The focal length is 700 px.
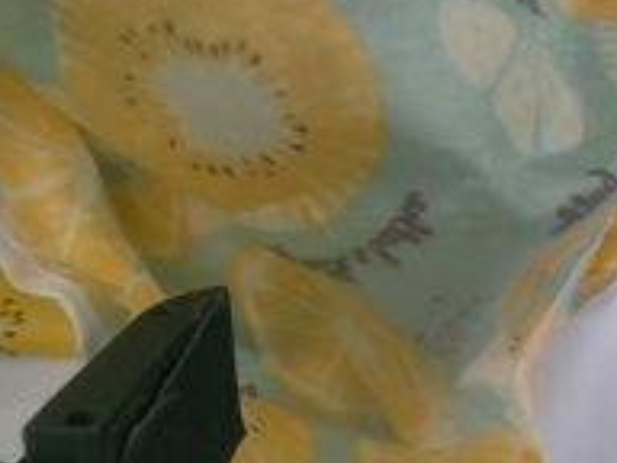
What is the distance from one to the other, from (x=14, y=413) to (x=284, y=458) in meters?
0.064

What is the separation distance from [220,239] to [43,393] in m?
0.063

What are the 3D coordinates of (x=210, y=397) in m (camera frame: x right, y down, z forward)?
(-0.012, 0.021, 0.090)

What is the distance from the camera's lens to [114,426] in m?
0.069

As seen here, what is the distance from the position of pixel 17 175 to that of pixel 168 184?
24 millimetres

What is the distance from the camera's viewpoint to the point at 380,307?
12.4 cm

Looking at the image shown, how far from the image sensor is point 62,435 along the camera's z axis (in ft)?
0.221

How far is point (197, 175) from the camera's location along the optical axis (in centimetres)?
11.9

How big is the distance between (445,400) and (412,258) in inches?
1.50

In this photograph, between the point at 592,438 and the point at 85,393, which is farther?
the point at 592,438

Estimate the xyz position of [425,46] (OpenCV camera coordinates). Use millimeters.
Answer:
(16, -25, 96)

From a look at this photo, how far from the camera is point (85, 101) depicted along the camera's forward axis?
0.117 meters

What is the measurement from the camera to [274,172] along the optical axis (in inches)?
4.40

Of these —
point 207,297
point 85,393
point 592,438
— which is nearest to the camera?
point 85,393

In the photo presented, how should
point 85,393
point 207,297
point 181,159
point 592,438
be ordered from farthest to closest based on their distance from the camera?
point 592,438
point 181,159
point 207,297
point 85,393

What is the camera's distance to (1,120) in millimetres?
121

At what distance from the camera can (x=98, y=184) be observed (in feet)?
0.381

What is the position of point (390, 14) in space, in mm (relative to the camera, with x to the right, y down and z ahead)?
(11, -29, 95)

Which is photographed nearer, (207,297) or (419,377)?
(207,297)

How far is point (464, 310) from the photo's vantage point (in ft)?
0.387

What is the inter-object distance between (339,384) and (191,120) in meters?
0.054

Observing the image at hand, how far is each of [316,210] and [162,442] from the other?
4.8 centimetres

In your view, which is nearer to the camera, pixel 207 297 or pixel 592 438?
pixel 207 297
